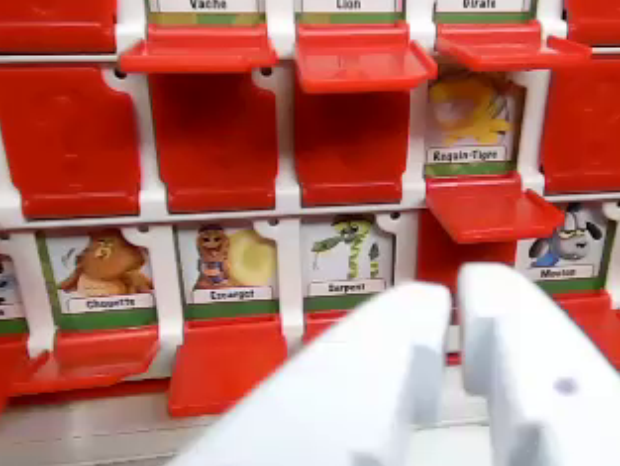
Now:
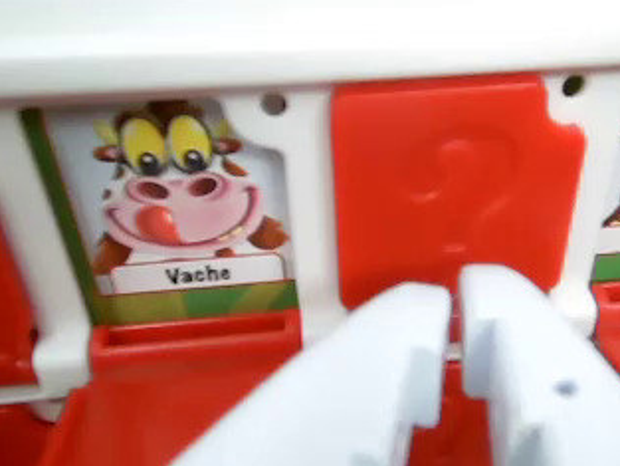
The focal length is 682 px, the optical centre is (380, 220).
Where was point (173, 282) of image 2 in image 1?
[193, 7]
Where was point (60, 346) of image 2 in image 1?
[130, 26]
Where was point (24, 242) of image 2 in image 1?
out of view
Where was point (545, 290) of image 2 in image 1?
[404, 16]
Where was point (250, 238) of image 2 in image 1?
out of view
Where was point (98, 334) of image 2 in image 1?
[151, 26]
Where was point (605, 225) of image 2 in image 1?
out of view
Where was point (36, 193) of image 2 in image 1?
out of view
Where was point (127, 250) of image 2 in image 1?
out of view
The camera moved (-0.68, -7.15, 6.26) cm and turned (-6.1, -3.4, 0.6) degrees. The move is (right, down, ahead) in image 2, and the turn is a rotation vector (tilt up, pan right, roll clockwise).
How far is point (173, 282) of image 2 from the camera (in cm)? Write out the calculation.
In image 1: (193, 7)
Lens distortion: small
Without the rotation = (193, 7) rotated by (6.1, 3.4, -0.6) degrees = (227, -70)
Shift in y = -70 - 282 = -352 px
Pixels from centre = -70 - 220 = -290 px
Depth = (focal length · move down - pixels from centre · move ahead) / shift = (682 · (-7.15) - (-290) · 6.26) / (-352) = (-4876.3 - (-1815.4)) / (-352) = -3060.9 / (-352) = 8.7 cm
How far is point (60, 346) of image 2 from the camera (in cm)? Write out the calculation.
In image 1: (130, 26)
Lens distortion: small
Without the rotation = (130, 26) rotated by (6.1, 3.4, -0.6) degrees = (164, -48)
Shift in y = -48 - 346 = -394 px
Pixels from centre = -48 - 220 = -268 px
Depth = (focal length · move down - pixels from centre · move ahead) / shift = (682 · (-7.15) - (-268) · 6.26) / (-394) = (-4876.3 - (-1677.68)) / (-394) = -3198.62 / (-394) = 8.1 cm
